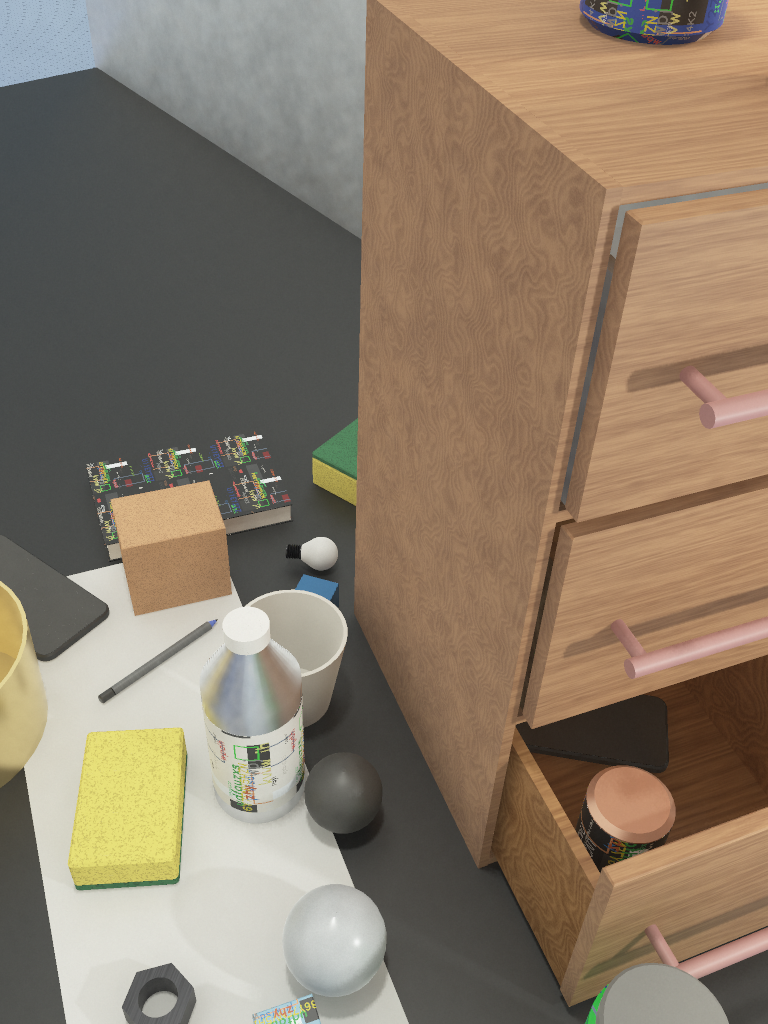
### In this picture, how far from the camera is the pen at <155, 661>, in centimetres? Reply in plain English.
The distance between the lens and the pen at <155, 661> is 84.9cm.

### For this image, determine the depth of the surface at <526, 831>. (Unit: centimetres) Reply in plain English.
Seen from the camera, the surface at <526, 831> lies at a depth of 65.8cm.

### The surface at <322, 545> farther than the nut at <156, 984> by, in centimetres? Reply in plain English.
The difference in camera distance, the surface at <322, 545> minus the nut at <156, 984>, is 27.5cm.

### Is the ball at <334, 940> less than 40cm from the camera?
No

